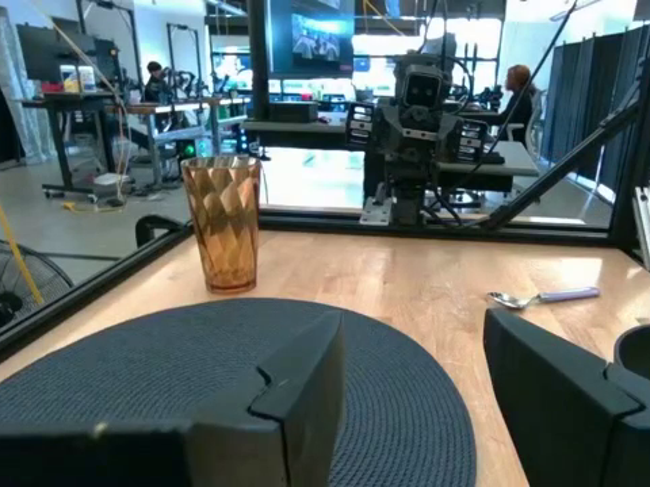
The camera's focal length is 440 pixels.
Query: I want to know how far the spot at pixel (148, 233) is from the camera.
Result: Approximately 748 mm.
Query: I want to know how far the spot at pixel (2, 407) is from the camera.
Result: Approximately 359 mm.
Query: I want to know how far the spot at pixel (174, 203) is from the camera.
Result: Approximately 4129 mm.
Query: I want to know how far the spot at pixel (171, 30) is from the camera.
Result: Approximately 4584 mm.
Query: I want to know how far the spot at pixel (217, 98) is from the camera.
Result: Approximately 4450 mm.
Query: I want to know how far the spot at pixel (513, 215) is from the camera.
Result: Approximately 717 mm.
